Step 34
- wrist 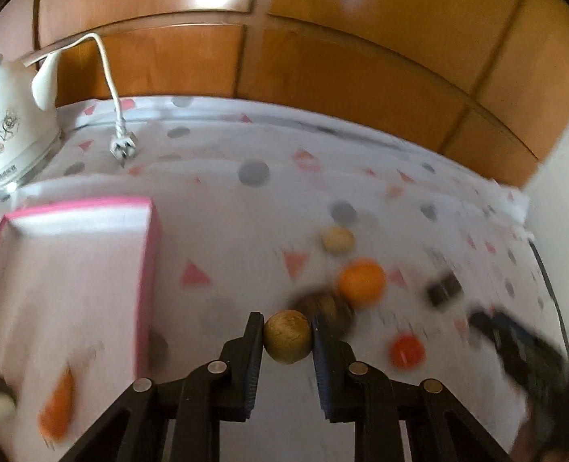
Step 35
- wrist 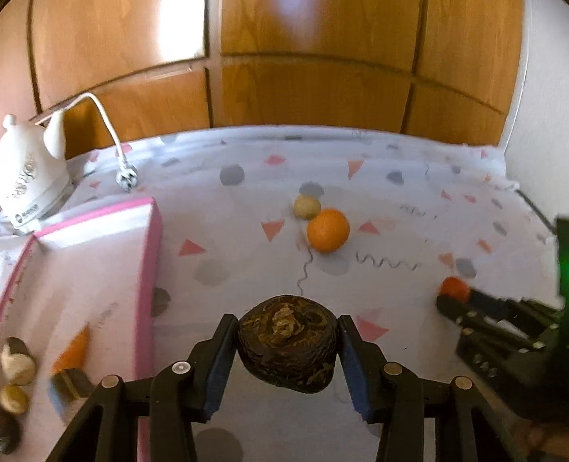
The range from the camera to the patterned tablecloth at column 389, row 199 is 30.0 centimetres.
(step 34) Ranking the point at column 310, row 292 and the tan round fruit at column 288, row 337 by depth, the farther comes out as the point at column 310, row 292.
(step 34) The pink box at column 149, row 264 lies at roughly 14.7 centimetres from the camera.
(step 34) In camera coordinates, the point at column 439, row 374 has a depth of 16.0 centimetres.
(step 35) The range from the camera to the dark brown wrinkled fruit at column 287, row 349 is 8.9 centimetres.
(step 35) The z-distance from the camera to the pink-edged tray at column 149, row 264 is 17.2 centimetres.
